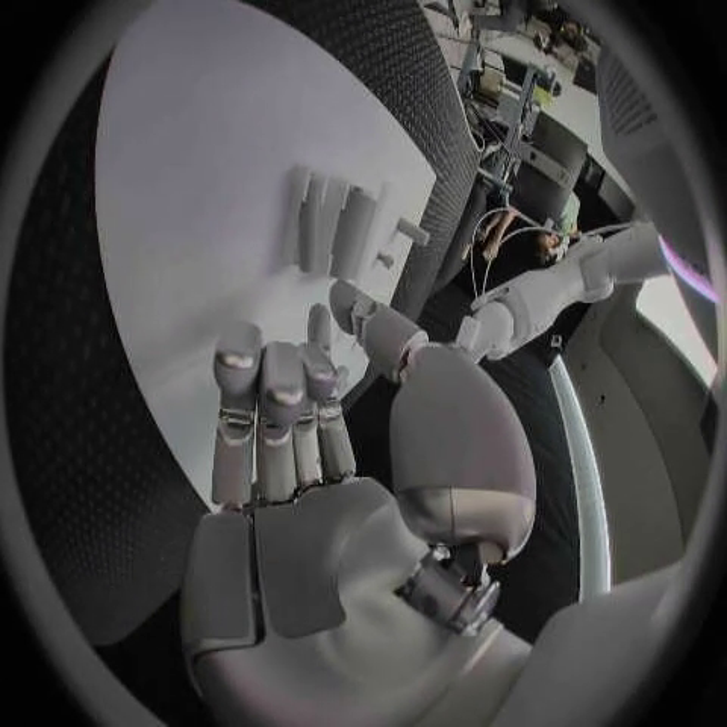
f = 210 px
<question>Does point (349, 388) or point (227, 276) sit farther from the camera? Answer in a sentence.</question>
<answer>Point (349, 388), it's more distant.</answer>
<question>How far does point (408, 305) lie from the point of view of this shot? Tell me briefly.</question>
<answer>53.9 centimetres, roughly.</answer>
<question>Need depth of point (176, 374) from the camera. Tell me briefly.</question>
<answer>About 10.3 centimetres.</answer>
<question>Quick one: point (338, 141) or point (424, 193), which is farther out from the camera? Answer in a sentence.</question>
<answer>Point (424, 193) is farther.</answer>
<question>please estimate depth for point (349, 156)
Tell me briefly.</question>
<answer>Around 13.2 centimetres.</answer>
